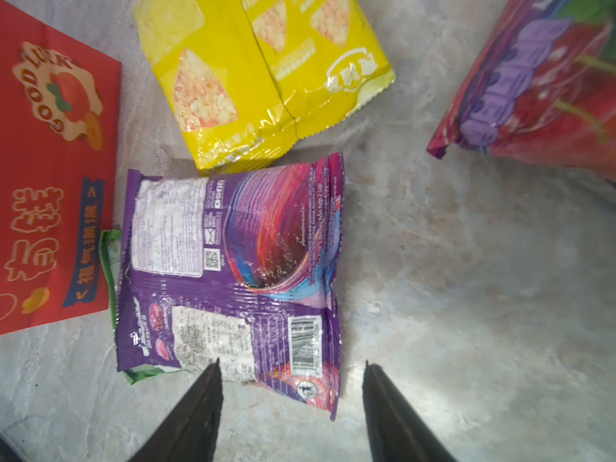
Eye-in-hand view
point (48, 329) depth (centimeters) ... 27.5
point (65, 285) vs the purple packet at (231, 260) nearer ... purple packet at (231, 260)
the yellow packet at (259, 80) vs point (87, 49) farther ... point (87, 49)
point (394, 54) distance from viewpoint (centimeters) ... 13.8
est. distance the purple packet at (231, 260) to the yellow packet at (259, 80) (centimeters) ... 9.5
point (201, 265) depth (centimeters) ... 14.9
